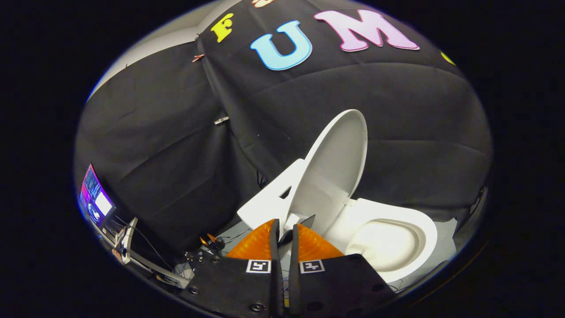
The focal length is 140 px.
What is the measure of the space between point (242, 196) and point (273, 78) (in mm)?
994

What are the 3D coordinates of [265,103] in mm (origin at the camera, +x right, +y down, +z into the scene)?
(-120, -422, 787)

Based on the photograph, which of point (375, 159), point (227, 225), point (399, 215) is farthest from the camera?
point (227, 225)

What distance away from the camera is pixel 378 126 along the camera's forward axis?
1.624ft

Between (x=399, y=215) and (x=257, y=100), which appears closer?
(x=399, y=215)

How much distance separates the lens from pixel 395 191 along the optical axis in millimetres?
596

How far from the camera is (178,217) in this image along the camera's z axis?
2.468 ft

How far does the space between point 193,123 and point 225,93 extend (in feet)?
1.127

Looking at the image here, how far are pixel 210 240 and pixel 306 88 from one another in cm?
138.7

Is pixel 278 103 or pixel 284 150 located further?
pixel 284 150

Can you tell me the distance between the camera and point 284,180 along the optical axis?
1.746 feet

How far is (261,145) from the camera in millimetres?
1060

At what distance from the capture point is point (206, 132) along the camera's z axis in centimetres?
88.6

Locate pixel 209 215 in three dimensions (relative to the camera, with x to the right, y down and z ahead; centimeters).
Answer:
(-57.7, 44.4, 93.2)

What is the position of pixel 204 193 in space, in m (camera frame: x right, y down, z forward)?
(-0.580, 0.235, 0.896)

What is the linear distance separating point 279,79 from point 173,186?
98.0cm

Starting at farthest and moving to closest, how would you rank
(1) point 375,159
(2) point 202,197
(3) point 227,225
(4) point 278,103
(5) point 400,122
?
(3) point 227,225 > (2) point 202,197 > (4) point 278,103 > (1) point 375,159 > (5) point 400,122

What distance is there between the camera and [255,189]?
3.965ft

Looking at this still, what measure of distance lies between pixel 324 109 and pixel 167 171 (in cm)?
100.7

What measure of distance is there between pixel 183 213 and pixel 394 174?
51.91 inches

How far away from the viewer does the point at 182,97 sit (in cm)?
71.3

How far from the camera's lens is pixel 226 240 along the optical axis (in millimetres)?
988
